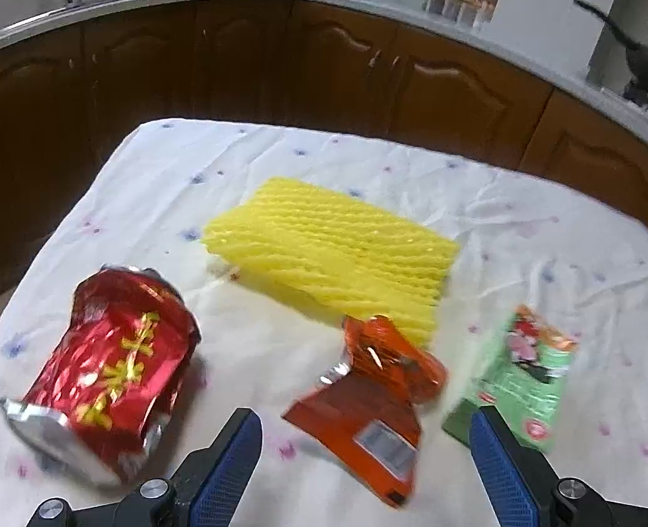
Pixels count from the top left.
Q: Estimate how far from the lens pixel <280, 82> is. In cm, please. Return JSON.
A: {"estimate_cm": 130.5}
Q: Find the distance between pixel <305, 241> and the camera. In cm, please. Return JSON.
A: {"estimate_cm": 23.0}
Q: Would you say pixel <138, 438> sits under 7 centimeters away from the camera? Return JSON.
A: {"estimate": false}
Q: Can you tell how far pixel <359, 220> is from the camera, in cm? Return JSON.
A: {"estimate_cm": 24.7}
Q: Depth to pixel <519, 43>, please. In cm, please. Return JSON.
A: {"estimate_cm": 94.0}
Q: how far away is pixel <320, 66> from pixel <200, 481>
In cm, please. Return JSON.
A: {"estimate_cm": 128.1}
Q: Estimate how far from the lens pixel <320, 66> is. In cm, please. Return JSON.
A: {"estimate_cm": 115.2}
